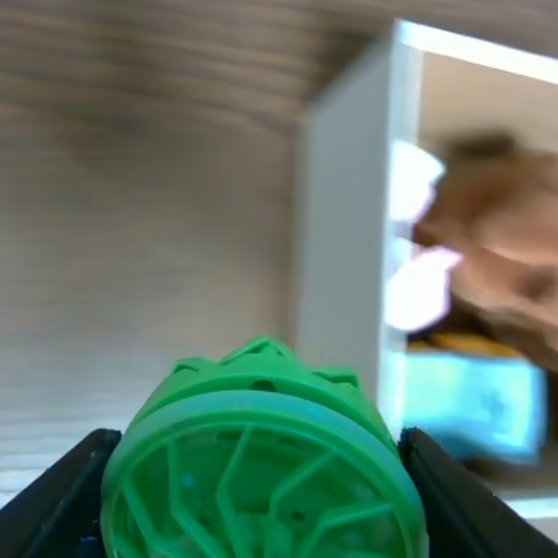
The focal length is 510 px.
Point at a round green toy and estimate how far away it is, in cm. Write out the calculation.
Location: (253, 473)
Edge pixels: (118, 447), (394, 447)
Apparent span = 394 - 118 = 276 px
Real span ≈ 4.2 cm
Distance from the camera = focal length * real span / apparent span = 510 * 4.2 / 276 = 7.8 cm
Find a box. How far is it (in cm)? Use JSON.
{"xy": [436, 86], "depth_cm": 24.1}
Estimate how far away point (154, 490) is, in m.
0.075
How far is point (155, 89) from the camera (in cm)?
26.6
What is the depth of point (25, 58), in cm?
24.7
